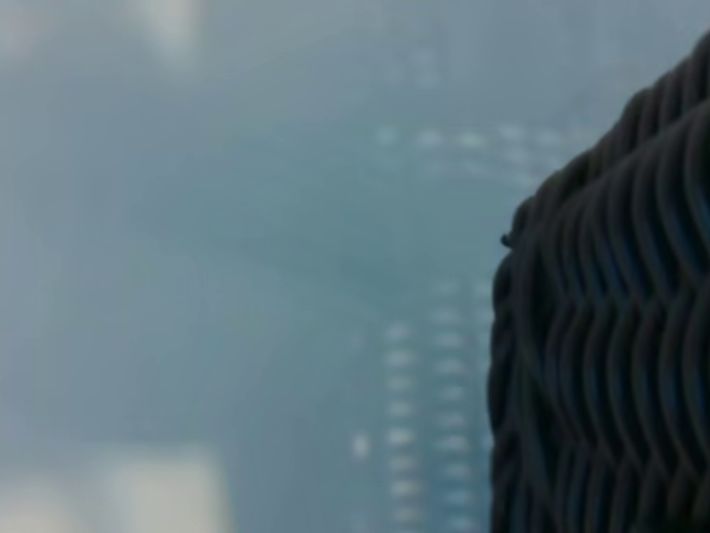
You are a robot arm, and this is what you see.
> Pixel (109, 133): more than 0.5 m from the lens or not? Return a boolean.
False
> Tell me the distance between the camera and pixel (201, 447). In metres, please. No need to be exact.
0.18
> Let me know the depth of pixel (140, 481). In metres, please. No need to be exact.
0.18
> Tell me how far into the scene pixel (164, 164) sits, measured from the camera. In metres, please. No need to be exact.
0.19
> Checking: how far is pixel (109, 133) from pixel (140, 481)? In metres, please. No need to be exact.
0.07
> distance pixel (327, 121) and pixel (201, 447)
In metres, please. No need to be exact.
0.08
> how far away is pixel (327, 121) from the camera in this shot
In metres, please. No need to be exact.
0.20
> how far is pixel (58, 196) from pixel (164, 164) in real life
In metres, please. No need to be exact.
0.02
